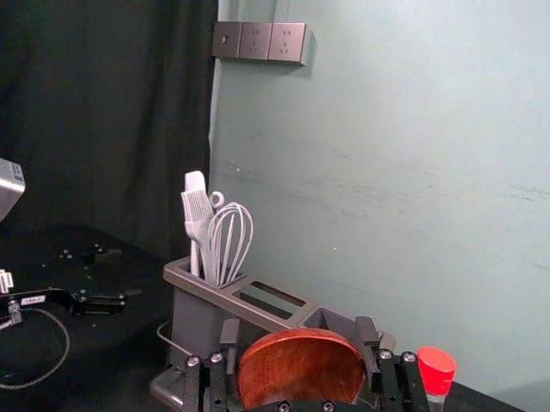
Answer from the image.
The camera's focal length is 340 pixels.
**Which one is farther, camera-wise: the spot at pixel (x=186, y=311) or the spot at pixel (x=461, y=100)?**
the spot at pixel (x=461, y=100)

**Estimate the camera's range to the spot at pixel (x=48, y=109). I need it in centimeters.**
71.1 centimeters

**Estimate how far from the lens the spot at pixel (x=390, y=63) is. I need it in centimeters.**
74.0 centimeters

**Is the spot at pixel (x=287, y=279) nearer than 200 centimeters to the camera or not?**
yep

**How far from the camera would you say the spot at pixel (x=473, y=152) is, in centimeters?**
69.8 centimeters

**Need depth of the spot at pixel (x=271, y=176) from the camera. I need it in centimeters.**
91.6 centimeters

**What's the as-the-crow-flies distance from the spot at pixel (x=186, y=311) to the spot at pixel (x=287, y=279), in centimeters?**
60.8 centimeters

